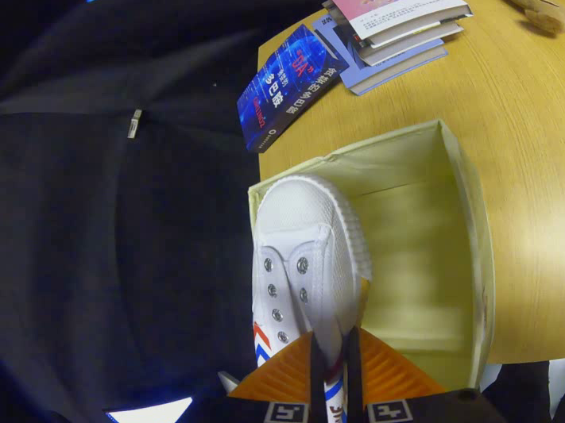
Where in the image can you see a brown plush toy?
(532, 4)

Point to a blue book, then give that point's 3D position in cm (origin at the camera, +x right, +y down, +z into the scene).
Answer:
(287, 85), at (-0.3, -24.7, 39.9)

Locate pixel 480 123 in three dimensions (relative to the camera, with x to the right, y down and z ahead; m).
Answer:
(0.228, -0.131, 0.231)

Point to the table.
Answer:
[560,172]

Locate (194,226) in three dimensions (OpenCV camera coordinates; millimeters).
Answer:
(-276, 48, 777)

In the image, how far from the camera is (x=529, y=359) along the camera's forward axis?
15.5 centimetres

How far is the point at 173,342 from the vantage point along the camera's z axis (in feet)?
2.04

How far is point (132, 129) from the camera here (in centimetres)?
74.1

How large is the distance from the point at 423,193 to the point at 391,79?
209 millimetres

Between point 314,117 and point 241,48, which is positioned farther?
point 241,48

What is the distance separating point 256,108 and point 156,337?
717 millimetres

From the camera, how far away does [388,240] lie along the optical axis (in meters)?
0.31

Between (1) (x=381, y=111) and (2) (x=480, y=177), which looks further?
(1) (x=381, y=111)

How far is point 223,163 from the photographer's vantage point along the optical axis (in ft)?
2.93

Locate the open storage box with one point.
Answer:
(470,251)

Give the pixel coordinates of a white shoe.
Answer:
(307, 251)

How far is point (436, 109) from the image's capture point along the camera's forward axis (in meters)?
0.27

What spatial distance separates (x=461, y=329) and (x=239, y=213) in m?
0.75

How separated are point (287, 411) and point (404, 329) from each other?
0.981ft

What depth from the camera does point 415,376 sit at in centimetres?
7.3

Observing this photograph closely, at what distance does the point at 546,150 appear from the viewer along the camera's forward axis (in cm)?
16.8
